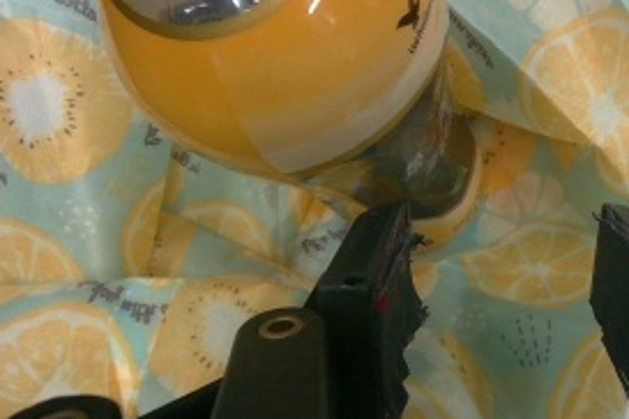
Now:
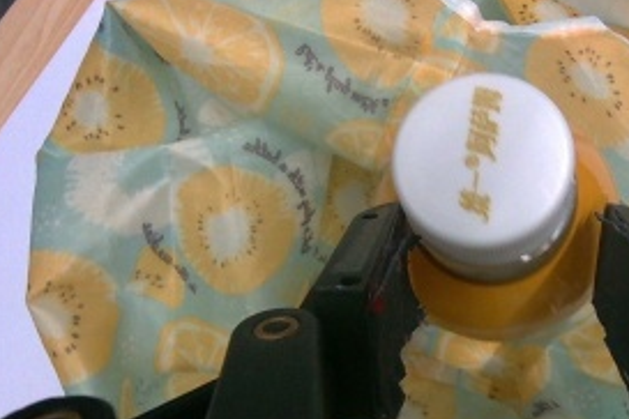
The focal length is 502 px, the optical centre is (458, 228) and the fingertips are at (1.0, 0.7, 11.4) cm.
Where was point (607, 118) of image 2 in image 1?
out of view
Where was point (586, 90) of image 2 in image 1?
out of view
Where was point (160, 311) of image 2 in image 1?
out of view
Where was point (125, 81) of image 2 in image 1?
out of view
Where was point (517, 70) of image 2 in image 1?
out of view
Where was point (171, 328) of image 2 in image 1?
out of view
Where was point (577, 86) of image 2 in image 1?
out of view
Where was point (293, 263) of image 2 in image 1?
[133, 154]
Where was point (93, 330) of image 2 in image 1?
out of view
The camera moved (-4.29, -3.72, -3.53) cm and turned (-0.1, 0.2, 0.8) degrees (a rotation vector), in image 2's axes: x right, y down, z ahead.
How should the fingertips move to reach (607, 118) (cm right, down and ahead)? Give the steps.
Same point in image 1: out of view, so can't triangulate
Depth ≈ 17.3 cm
Right of the camera = (x - centre x) * depth / focal length = (607 - 458) * 17.3 / 502 = 5.1 cm
Down from the camera = (y - centre y) * depth / focal length = (118 - 228) * 17.3 / 502 = -3.8 cm
Offset = (right, down, depth) - fingertips = (5.1, -3.8, 17.3) - (1.0, 0.7, 11.4) = (4.1, -4.5, 5.9) cm
Between the fingers? no
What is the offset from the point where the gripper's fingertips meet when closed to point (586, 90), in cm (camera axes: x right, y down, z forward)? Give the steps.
Same point in image 1: out of view, so can't triangulate
Depth ≈ 17.4 cm
Right of the camera = (x - centre x) * depth / focal length = (586 - 458) * 17.4 / 502 = 4.4 cm
Down from the camera = (y - centre y) * depth / focal length = (90 - 228) * 17.4 / 502 = -4.8 cm
Offset = (right, down, depth) - fingertips = (4.4, -4.8, 17.4) - (1.0, 0.7, 11.4) = (3.4, -5.5, 6.0) cm
Between the fingers? no
